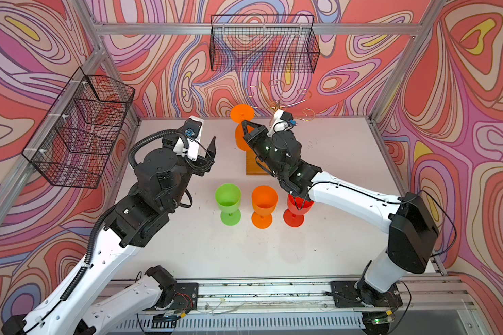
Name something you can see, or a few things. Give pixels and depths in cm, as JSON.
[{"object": "green wine glass", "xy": [228, 195], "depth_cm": 83.9}, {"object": "aluminium mounting rail front", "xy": [268, 307], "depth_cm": 73.6}]
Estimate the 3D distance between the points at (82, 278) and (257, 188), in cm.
51.1
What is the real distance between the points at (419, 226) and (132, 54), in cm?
108.6
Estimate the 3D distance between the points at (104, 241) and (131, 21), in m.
0.81
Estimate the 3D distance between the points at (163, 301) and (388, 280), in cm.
55.9
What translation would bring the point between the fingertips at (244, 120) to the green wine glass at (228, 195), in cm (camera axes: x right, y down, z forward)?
-5.2, 24.4, 8.5
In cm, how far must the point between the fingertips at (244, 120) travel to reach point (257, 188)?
22.3
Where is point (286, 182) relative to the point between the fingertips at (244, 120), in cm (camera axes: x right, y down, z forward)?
10.3, 16.3, -15.3
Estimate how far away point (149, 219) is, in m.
0.43
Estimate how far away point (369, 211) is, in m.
0.49
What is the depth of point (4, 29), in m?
0.59
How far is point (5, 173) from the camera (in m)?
0.59
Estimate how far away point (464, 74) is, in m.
0.76
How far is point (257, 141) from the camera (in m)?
0.67
